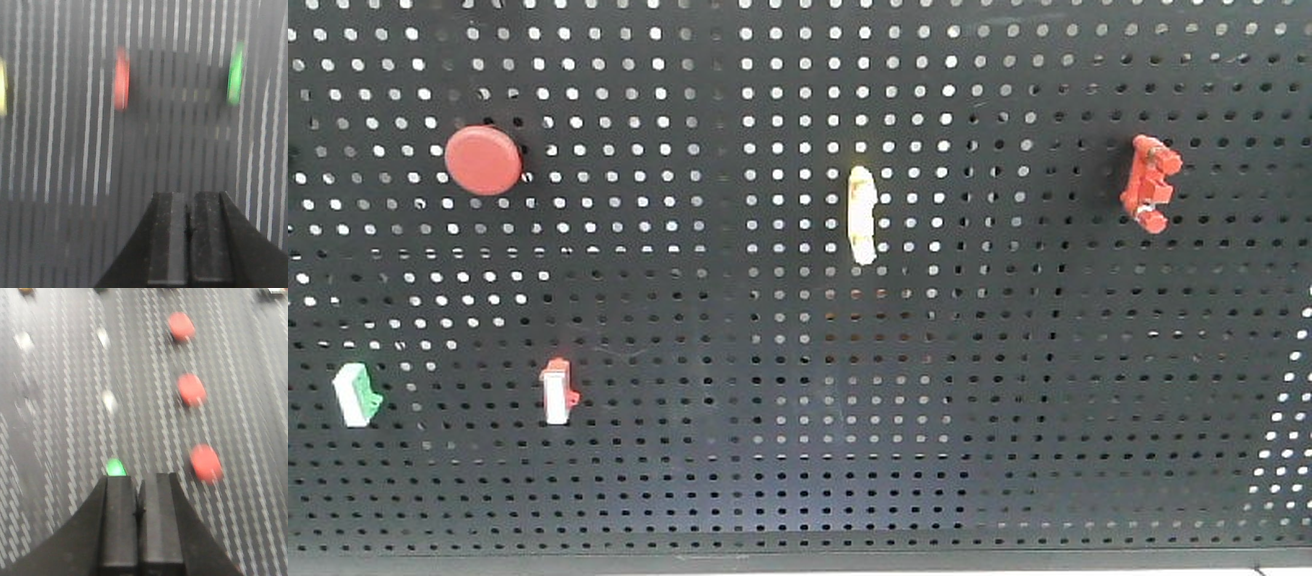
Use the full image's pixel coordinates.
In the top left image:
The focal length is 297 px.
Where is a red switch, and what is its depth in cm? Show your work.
Position in the image: (121, 78)
Endpoints: (120, 110), (123, 48)
Size in the image = sqrt((123 - 120)^2 + (110 - 48)^2) = 62 px
Real size: about 8.5 cm
Depth = focal length * real size / size in the image = 297 * 8.5 / 62 = 40.7 cm
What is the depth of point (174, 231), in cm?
8.6
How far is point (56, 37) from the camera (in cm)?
40.4
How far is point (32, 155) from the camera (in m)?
0.404
